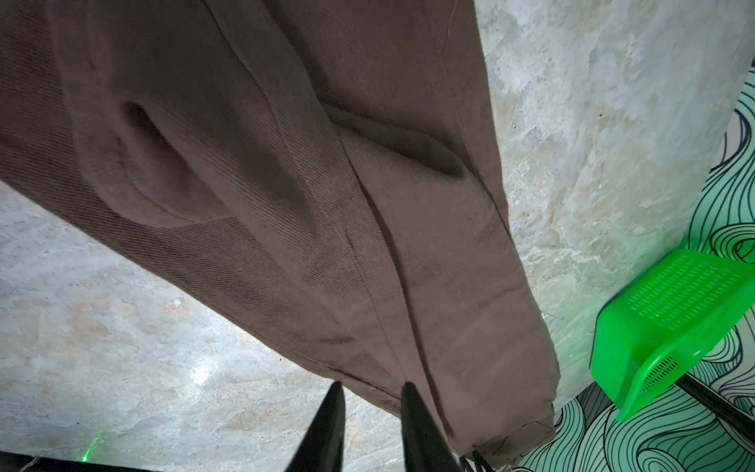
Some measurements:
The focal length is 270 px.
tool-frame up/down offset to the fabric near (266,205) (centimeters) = up by 4.5
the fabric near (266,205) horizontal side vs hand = left
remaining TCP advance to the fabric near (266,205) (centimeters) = 6.3
